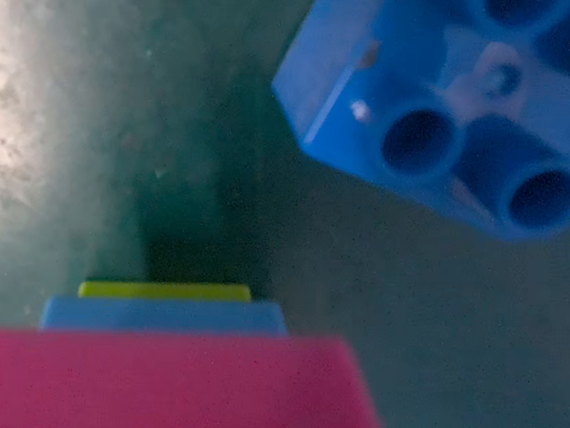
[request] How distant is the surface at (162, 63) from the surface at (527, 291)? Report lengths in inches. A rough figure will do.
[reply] 3 inches
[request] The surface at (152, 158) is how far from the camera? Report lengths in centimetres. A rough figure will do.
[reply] 7 centimetres
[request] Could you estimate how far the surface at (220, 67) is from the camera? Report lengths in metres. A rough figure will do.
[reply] 0.07 metres
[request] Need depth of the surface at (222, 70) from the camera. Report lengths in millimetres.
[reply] 68 millimetres
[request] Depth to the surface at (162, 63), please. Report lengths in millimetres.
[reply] 65 millimetres
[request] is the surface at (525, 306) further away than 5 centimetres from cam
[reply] Yes
